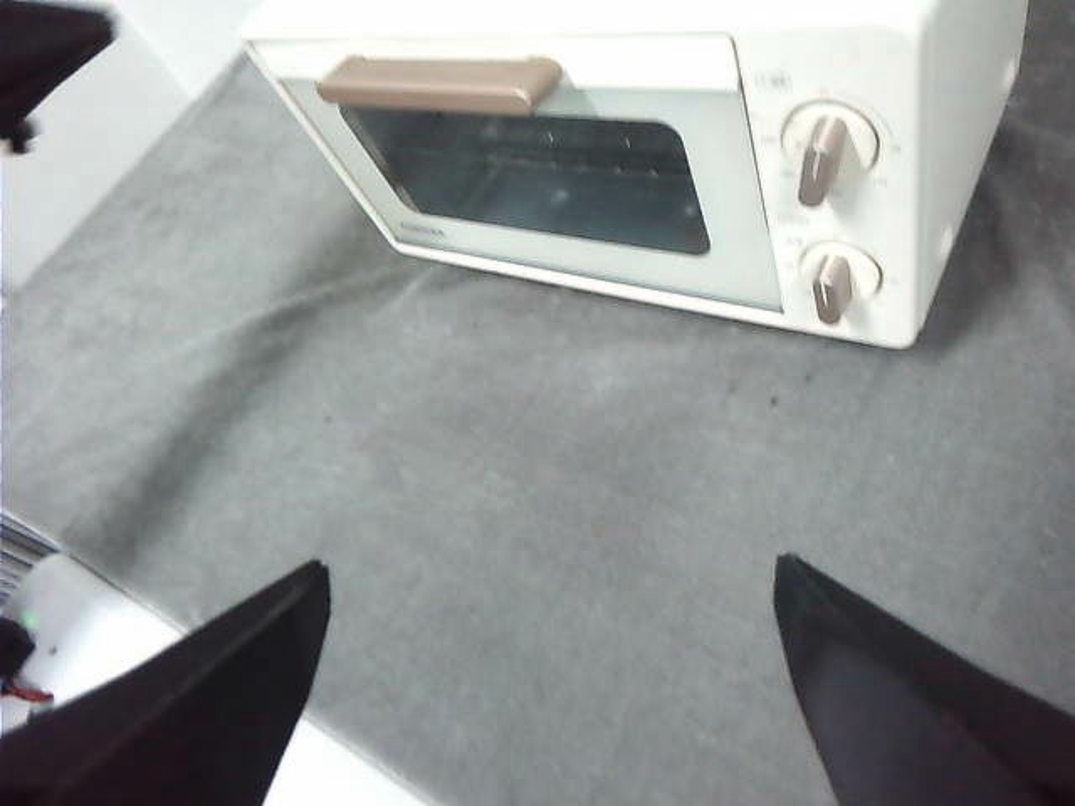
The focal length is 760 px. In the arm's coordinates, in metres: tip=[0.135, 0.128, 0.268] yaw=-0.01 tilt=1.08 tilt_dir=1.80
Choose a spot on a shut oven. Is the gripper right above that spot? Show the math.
Shut oven: pixel (672, 151)
Going straight down, the gripper lands: below the image
Offset right in the image ≈ 0.016 m
Offset up in the image ≈ 0.248 m
Image right, in the arm's axes = (cos(yaw), sin(yaw)) = (cos(-0.01), sin(-0.01)) = (1.000, -0.010)
Image up, in the arm's axes = (-sin(yaw), cos(yaw)) = (0.010, 1.000)
Move = offset right × image right + offset up × image up = 0.016 × (1.000, -0.010) + 0.248 × (0.010, 1.000) = (0.018, 0.248) m
Target = tip + move = (0.135, 0.128) + (0.018, 0.248) = (0.153, 0.376) m
Length of the move = √(0.018² + 0.248²) = 0.249 m
Lined up (within 0.02 m)? 0.249 ≥ 0.02, so no
